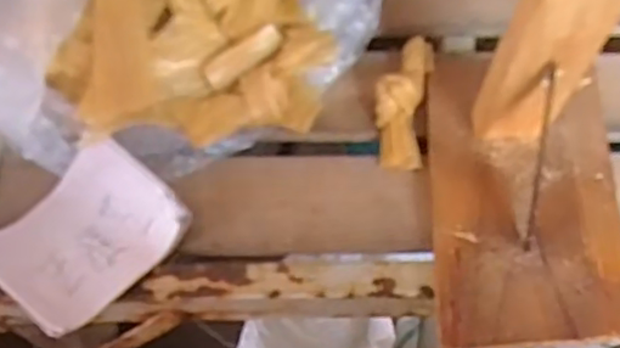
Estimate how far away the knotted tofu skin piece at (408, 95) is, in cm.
41.7
